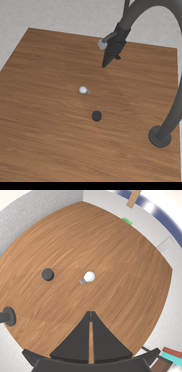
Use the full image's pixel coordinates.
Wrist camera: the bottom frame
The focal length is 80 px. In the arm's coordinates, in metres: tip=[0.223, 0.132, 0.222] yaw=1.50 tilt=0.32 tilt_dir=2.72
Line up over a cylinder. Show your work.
Cylinder: pixel (48, 274)
Spot straight below the gripper: (86, 307)
Gap right in the picture: about -0.137 m
Gap up in the picture: about 0.108 m
Picture right, in the arm's axes = (cos(yaw), sin(yaw)) = (cos(1.50), sin(1.50)) = (0.071, 0.997)
Picture up, in the arm's axes = (-sin(yaw), cos(yaw)) = (-0.997, 0.071)
Move = gap right * picture right + gap up * picture up = -0.137 * (0.071, 0.997) + 0.108 * (-0.997, 0.071) = (-0.117, -0.129) m
New position = tip + move = (0.223, 0.132) + (-0.117, -0.129) = (0.106, 0.003) m
Distance to move = sqrt((-0.117)^2 + (-0.129)^2) = 0.174 m
Lined up before the move (within 0.02 m)? 0.174 >= 0.02, so no
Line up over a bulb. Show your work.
Bulb: pixel (87, 277)
Spot straight below the gripper: (86, 307)
Gap right in the picture: about 0.003 m
Gap up in the picture: about 0.095 m
Picture right, in the arm's axes = (cos(yaw), sin(yaw)) = (cos(1.50), sin(1.50)) = (0.071, 0.997)
Picture up, in the arm's axes = (-sin(yaw), cos(yaw)) = (-0.997, 0.071)
Move = gap right * picture right + gap up * picture up = 0.003 * (0.071, 0.997) + 0.095 * (-0.997, 0.071) = (-0.095, 0.010) m
New position = tip + move = (0.223, 0.132) + (-0.095, 0.010) = (0.128, 0.142) m
Distance to move = sqrt((-0.095)^2 + 0.010^2) = 0.096 m
Lined up before the move (within 0.02 m)? 0.096 >= 0.02, so no
